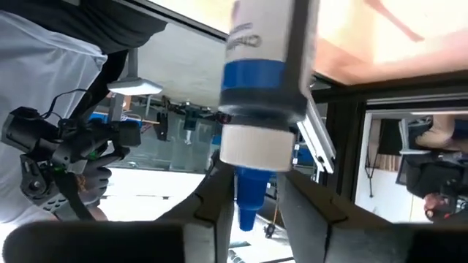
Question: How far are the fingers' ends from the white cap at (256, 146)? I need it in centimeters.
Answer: Straight-line range from the fingertips to the white cap at (256, 146): 3.6cm.

